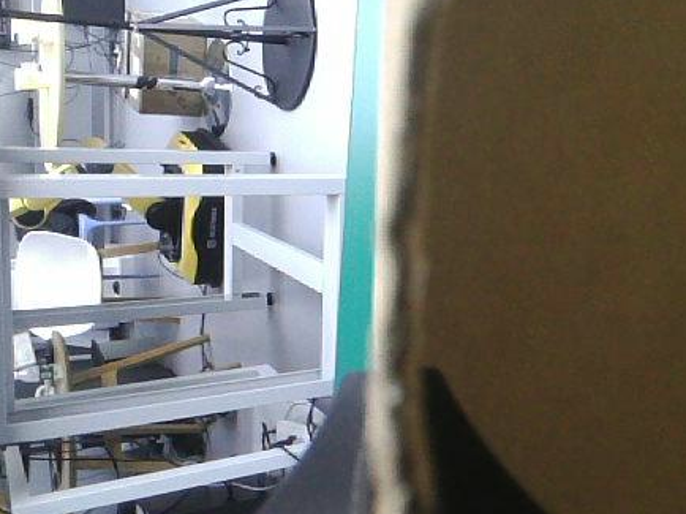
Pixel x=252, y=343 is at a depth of 3.77 meters.
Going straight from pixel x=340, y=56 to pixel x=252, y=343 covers 1.48 meters.
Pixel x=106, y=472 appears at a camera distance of 3.98 meters.
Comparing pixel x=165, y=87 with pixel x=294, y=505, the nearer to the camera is pixel x=294, y=505.
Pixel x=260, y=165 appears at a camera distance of 3.61 meters.
